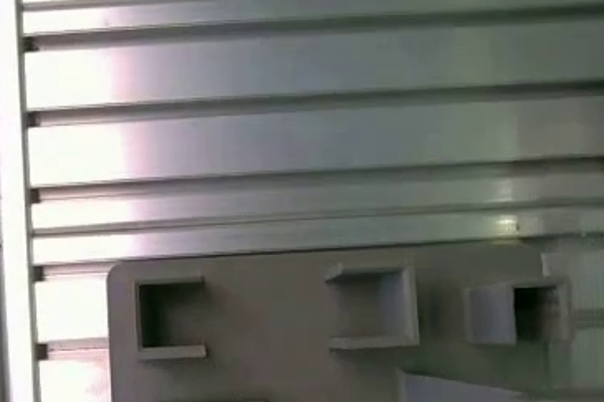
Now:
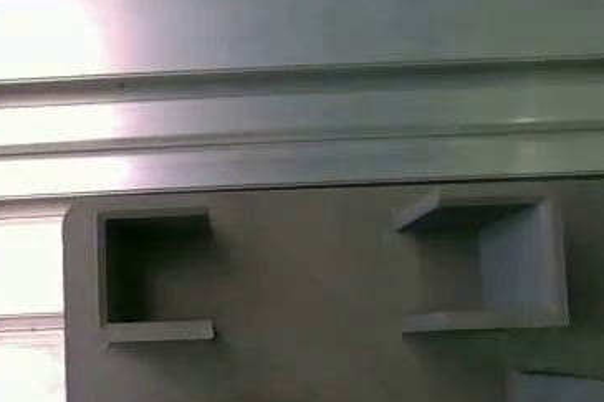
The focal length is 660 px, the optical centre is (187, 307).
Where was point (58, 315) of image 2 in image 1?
[103, 339]
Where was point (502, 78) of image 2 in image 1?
[394, 177]
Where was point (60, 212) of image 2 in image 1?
[103, 271]
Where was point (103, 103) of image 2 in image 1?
[130, 197]
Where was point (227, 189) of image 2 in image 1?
[213, 254]
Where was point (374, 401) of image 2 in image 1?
[311, 392]
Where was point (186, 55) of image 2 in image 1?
[185, 165]
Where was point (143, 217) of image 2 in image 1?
[161, 282]
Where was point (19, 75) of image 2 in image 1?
[74, 180]
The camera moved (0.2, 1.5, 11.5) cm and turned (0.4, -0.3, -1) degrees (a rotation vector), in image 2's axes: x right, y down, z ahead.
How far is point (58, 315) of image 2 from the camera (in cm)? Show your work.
Match in image 1: (103, 339)
Lens distortion: small
Without the rotation = (103, 339) rotated by (-0.4, 0.3, 1) degrees = (106, 342)
Shift in x = 106 - 58 = 48 px
Pixels from centre = 106 - 187 = -81 px
Depth = (focal length * move right - pixels from centre * move ahead) / shift = (660 * 0.2 - (-81) * 11.5) / 48 = (132 - (-931.5)) / 48 = 1063.5 / 48 = 22.2 cm
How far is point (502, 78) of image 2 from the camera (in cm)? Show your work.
Match in image 1: (394, 177)
Lens distortion: small
Without the rotation = (394, 177) rotated by (-0.4, 0.3, 1) degrees = (400, 185)
Shift in y = 185 - 78 = 107 px
Pixels from centre = 185 - 307 = -122 px
Depth = (focal length * move down - pixels from centre * move ahead) / shift = (660 * 1.5 - (-122) * 11.5) / 107 = (990 - (-1403)) / 107 = 2393 / 107 = 22.4 cm
